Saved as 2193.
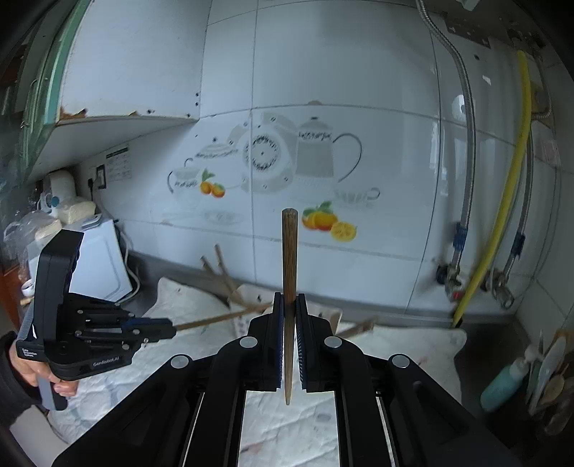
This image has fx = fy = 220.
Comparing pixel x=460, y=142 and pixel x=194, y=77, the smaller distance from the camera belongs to pixel x=460, y=142.
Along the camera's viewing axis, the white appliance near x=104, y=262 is 469 mm out.
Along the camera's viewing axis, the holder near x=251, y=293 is 417 mm out.
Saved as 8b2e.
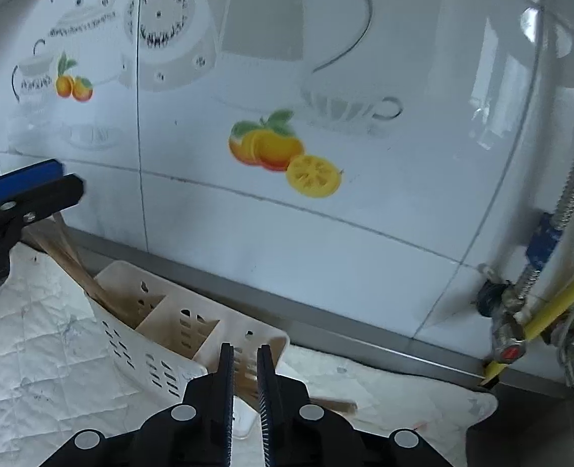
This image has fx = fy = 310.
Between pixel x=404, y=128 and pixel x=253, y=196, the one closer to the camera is pixel x=404, y=128.
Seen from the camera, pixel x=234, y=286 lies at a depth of 338 mm.
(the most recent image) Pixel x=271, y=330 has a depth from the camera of 263 mm.
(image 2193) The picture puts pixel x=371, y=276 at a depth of 392 mm.
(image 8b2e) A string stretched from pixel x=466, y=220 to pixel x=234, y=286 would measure 248 mm.
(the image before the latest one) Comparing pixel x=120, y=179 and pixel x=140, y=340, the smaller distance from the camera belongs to pixel x=140, y=340.
